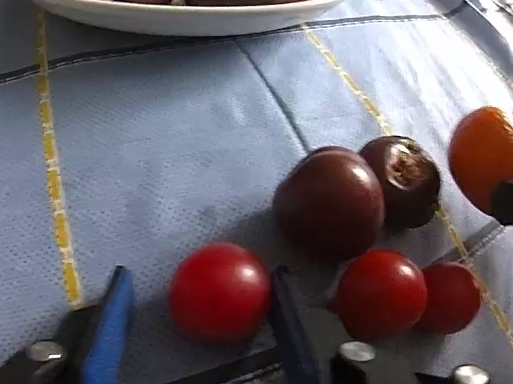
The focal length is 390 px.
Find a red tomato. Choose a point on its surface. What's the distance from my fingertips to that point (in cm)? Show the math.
Where the fingertips would meet: pixel (198, 283), depth ≈ 13.1 cm
Red tomato: pixel (218, 293), depth ≈ 10.3 cm
Ahead = object depth - fingertip depth = 10.3 - 13.1 = -2.8 cm
Right of the fingertips ≈ 0.5 cm
Down from the fingertips ≈ -0.4 cm
Straight-line distance = √(ahead² + right² + down²) = √((-2.8)² + 0.5² + (-0.4)²) = 2.9 cm
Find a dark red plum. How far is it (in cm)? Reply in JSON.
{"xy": [329, 203], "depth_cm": 11.8}
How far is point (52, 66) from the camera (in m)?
0.191
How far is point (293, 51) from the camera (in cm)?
21.3
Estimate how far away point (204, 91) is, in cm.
18.6
